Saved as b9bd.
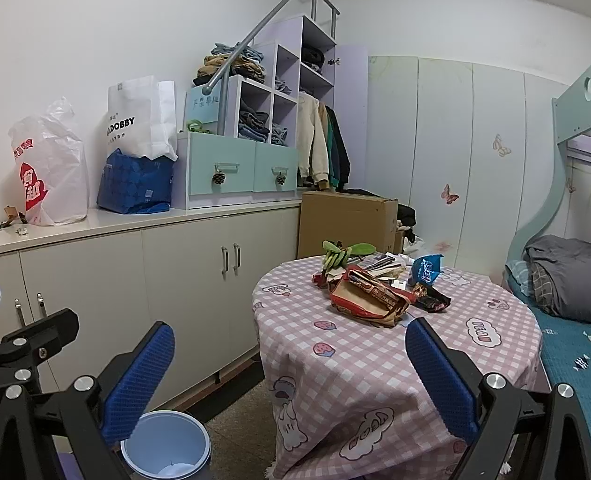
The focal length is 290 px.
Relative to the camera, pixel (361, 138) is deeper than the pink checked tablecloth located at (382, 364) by 1.58 meters.
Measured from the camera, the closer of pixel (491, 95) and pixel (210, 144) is pixel (210, 144).
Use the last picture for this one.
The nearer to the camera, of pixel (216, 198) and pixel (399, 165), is pixel (216, 198).
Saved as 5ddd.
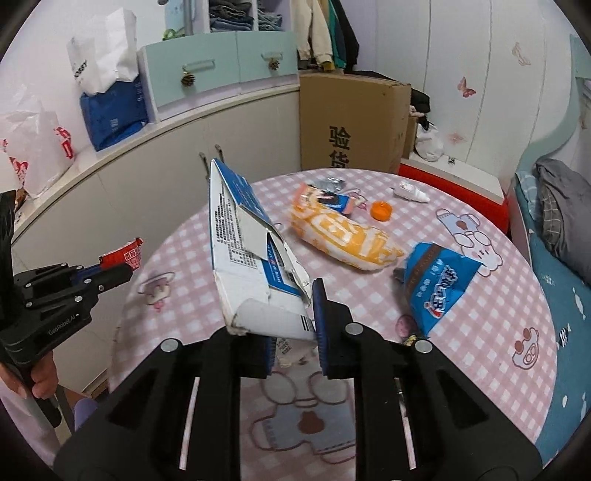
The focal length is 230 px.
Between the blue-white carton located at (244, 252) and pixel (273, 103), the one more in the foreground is the blue-white carton located at (244, 252).
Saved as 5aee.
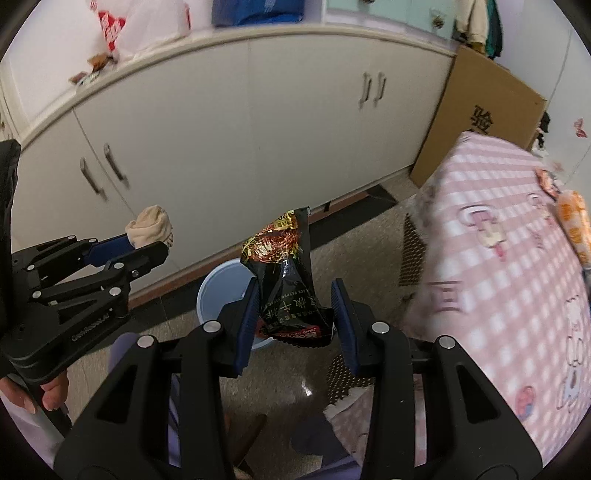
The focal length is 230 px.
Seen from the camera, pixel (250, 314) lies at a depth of 0.09 meters.
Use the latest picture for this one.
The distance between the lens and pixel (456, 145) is 0.21 meters.
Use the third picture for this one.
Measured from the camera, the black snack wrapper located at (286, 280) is 0.11 meters away.
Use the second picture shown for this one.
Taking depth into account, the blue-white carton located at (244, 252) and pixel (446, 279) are 0.16 meters apart.
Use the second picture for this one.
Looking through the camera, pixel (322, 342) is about 0.08 meters away.
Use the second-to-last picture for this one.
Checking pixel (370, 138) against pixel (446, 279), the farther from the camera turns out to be pixel (370, 138).
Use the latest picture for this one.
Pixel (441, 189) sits 0.16 meters from the camera.
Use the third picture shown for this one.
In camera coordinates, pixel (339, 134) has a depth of 0.68 meters.
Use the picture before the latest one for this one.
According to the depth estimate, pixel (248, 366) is 0.07 meters from the camera.
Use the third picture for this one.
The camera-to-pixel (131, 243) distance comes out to 0.14 meters.
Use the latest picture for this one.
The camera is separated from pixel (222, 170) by 0.56 meters.
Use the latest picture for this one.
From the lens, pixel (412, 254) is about 0.45 meters away.
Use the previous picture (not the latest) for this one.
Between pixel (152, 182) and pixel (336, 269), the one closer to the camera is pixel (336, 269).
